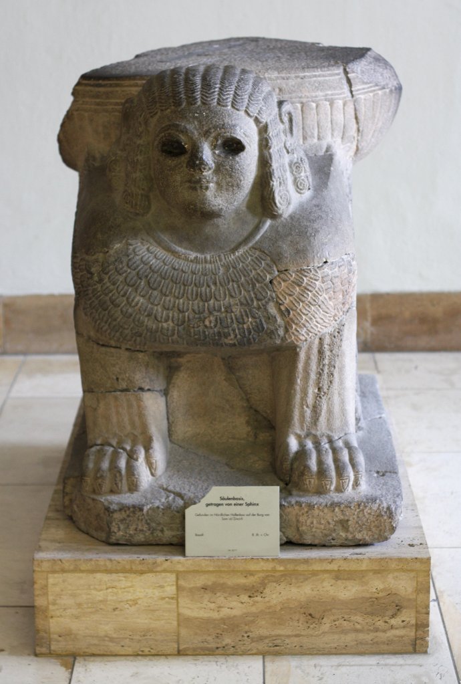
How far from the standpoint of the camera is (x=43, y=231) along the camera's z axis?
14.8 feet

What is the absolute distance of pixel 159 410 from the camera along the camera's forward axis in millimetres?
2770

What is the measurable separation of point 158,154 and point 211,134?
14 cm

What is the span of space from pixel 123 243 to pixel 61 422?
60.3 inches

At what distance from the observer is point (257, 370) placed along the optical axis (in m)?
2.81

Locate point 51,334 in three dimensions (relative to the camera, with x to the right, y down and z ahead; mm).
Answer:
(-710, -29, 4598)

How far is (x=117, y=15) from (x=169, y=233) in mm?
1940

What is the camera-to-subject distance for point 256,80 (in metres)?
2.53

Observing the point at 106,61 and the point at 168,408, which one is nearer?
the point at 168,408

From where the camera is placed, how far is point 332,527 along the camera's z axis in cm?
261

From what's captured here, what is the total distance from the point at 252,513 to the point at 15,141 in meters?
2.32

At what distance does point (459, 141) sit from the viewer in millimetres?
4398

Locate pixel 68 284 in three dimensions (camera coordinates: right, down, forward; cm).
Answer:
(-63, -23, 455)

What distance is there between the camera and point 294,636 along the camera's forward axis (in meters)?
2.66

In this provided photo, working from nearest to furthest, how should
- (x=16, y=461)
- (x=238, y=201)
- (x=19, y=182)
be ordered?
(x=238, y=201) < (x=16, y=461) < (x=19, y=182)

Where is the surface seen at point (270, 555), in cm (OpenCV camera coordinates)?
(9, 48, 259)

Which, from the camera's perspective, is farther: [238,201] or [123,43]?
[123,43]

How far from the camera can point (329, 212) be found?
259 cm

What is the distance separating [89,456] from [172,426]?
248 mm

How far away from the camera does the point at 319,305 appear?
101 inches

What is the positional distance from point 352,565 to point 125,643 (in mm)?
556

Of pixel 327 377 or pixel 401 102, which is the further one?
pixel 401 102

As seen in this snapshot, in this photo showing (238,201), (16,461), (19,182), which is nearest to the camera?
(238,201)
